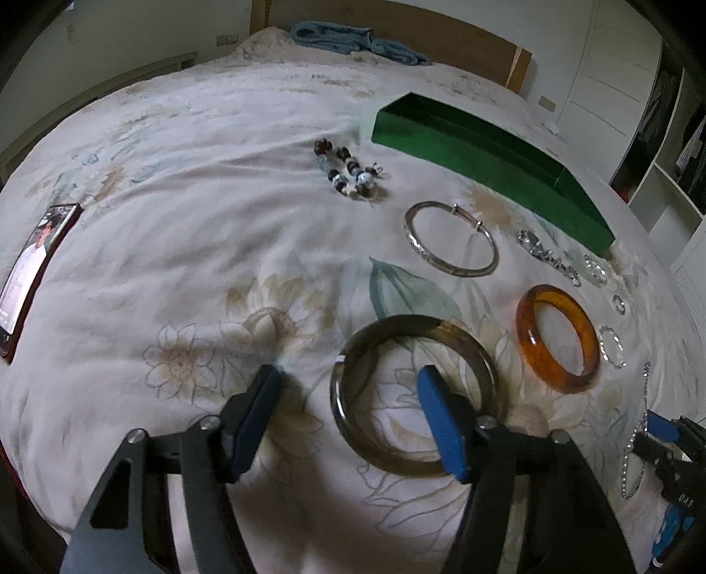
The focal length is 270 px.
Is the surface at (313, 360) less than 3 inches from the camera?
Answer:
No.
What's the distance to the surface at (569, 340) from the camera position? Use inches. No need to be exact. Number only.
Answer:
5
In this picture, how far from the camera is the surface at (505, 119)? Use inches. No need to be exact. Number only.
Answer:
24
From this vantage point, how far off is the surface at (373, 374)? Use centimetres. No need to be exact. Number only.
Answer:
11
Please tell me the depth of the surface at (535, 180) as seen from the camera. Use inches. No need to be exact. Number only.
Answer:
8
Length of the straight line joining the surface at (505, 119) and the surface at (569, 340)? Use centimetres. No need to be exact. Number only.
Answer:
82
